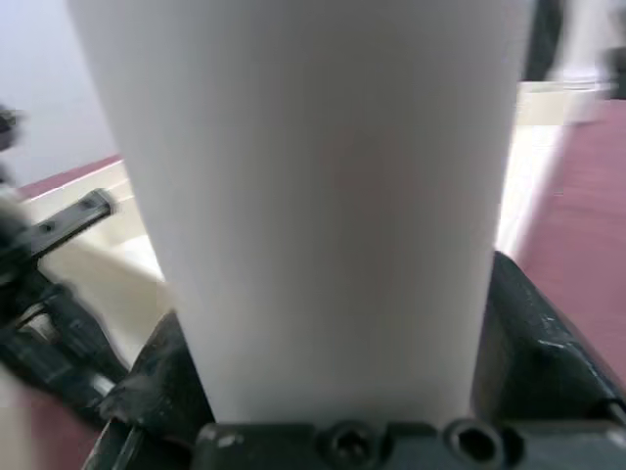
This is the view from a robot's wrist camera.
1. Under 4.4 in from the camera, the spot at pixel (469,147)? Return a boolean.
True
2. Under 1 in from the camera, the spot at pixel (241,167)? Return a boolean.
False
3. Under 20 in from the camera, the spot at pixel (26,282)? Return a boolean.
True
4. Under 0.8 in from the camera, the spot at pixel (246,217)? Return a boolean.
False
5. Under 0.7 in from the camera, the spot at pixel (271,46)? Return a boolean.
False
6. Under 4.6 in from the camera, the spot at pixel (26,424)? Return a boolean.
False
